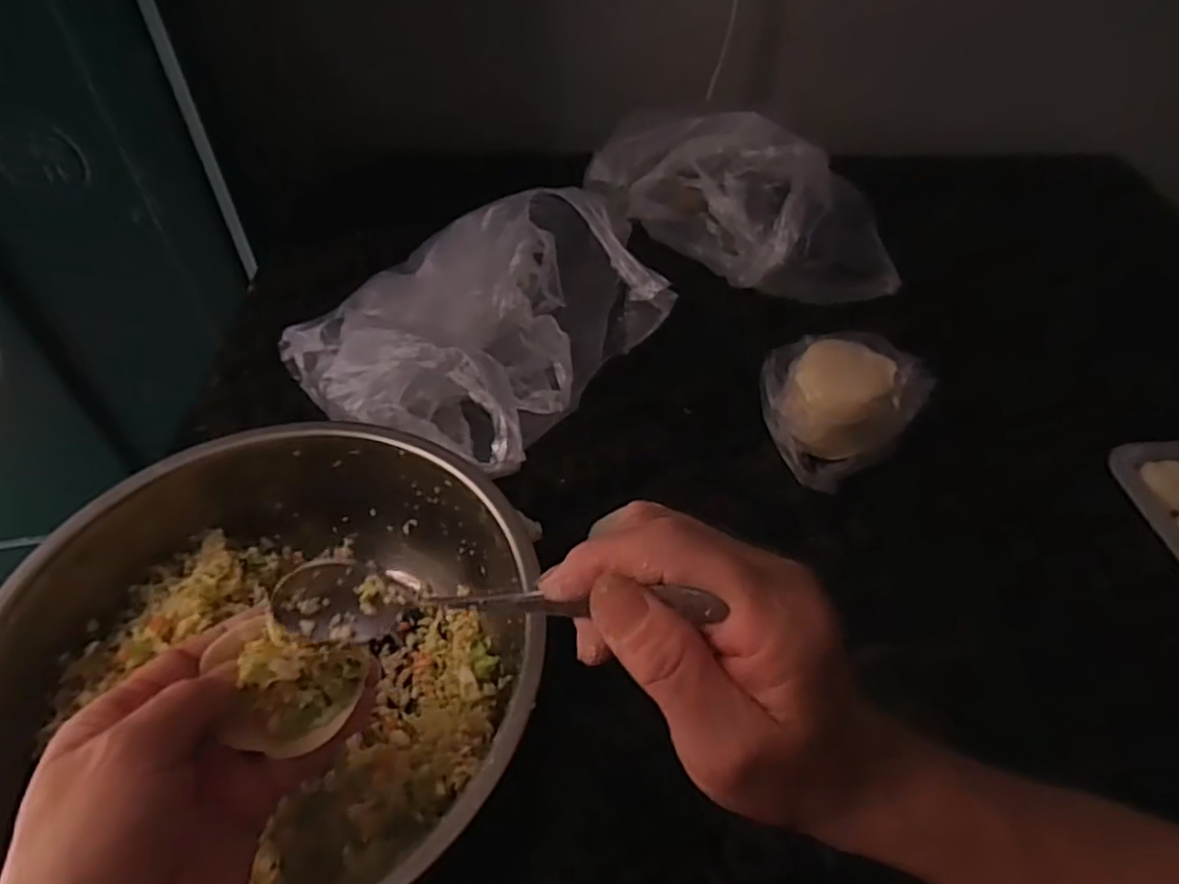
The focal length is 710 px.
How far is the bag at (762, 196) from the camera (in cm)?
62.0
